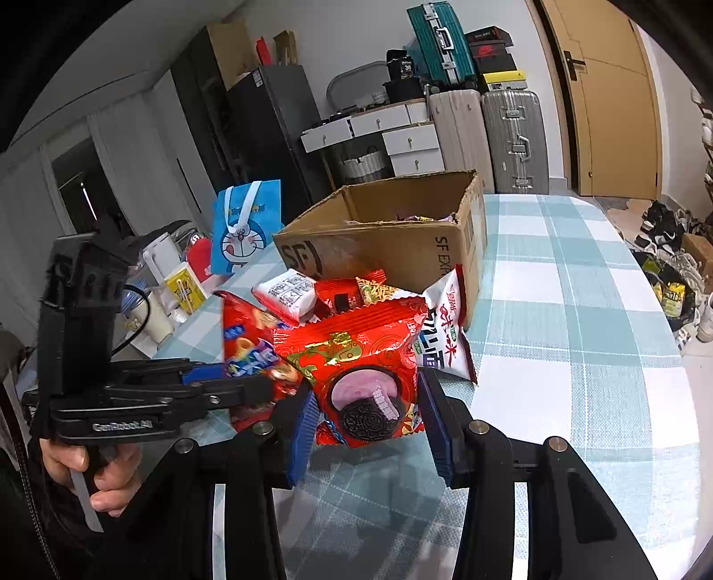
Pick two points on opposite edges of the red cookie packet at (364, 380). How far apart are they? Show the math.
Actual size ≈ 6.6 cm
Edges: (346, 310), (380, 441)
Apparent size = √((380 - 346)² + (441 - 310)²) = 135 px
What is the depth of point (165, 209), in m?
2.882
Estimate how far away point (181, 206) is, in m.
3.069
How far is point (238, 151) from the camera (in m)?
2.398
